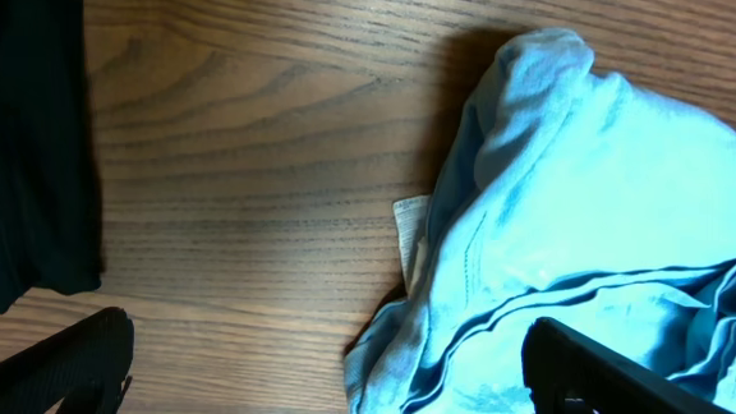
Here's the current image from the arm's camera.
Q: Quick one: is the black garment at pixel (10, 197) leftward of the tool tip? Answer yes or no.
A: Yes.
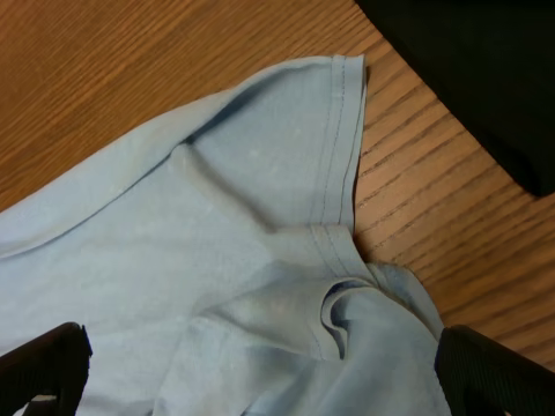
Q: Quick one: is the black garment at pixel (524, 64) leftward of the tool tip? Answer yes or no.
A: No.
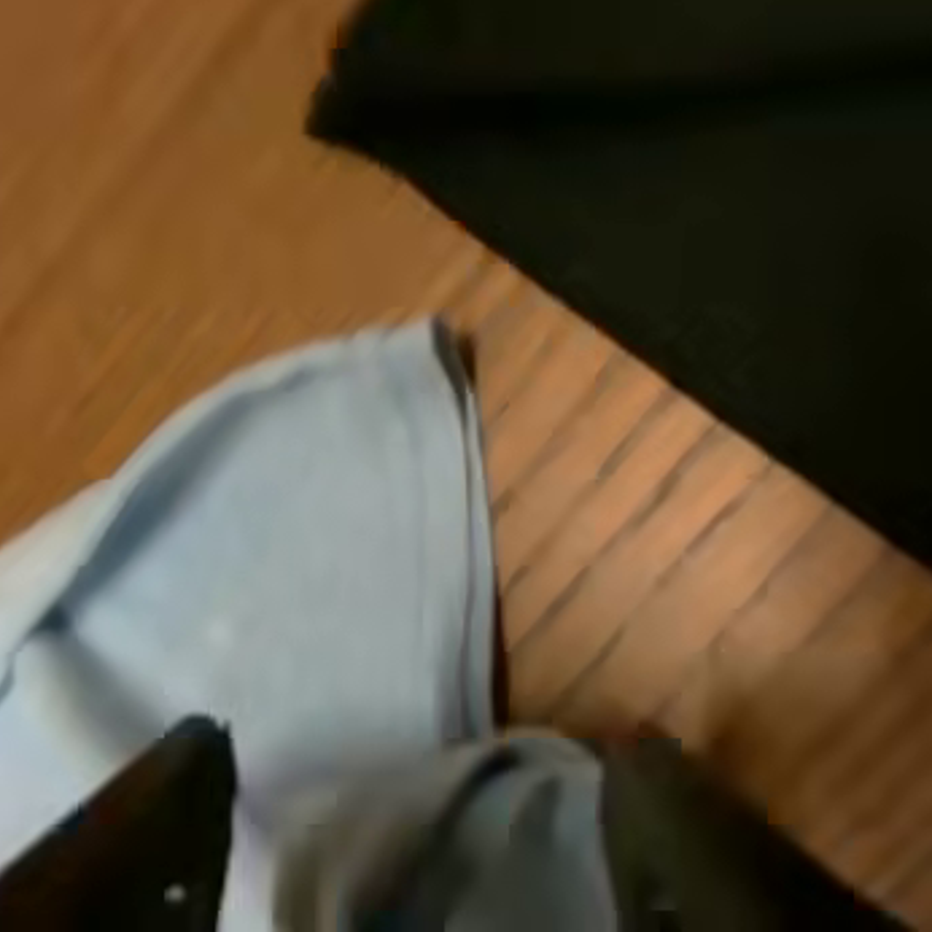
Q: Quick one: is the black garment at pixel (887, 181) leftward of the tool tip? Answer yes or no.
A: No.
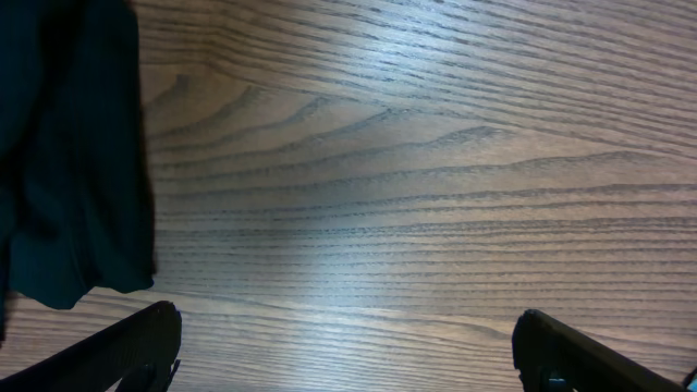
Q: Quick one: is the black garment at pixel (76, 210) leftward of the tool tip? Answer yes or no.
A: Yes.
